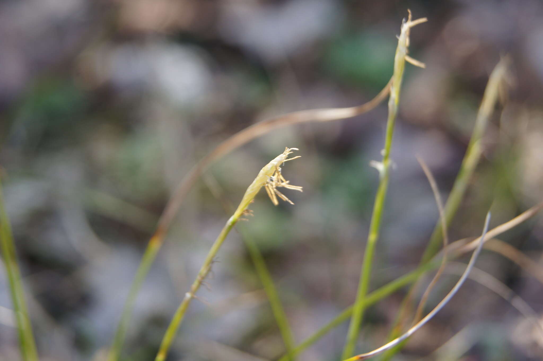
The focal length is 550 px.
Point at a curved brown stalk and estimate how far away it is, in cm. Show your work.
Location: (201, 169)
Endpoints: (107, 358), (390, 80)
Apparent size = √((390 − 107)² + (358 − 80)²) = 397 px
True size ≈ 6.9 cm
Depth = focal length × true size / apparent size = 550 × 6.9 / 397 = 9.6 cm
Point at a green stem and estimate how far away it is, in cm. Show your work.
Location: (271, 297)
Endpoints: (246, 236), (293, 359)
Apparent size = √((293 − 246)² + (359 − 236)²) = 132 px
True size ≈ 2.3 cm
Depth = focal length × true size / apparent size = 550 × 2.3 / 132 = 9.6 cm
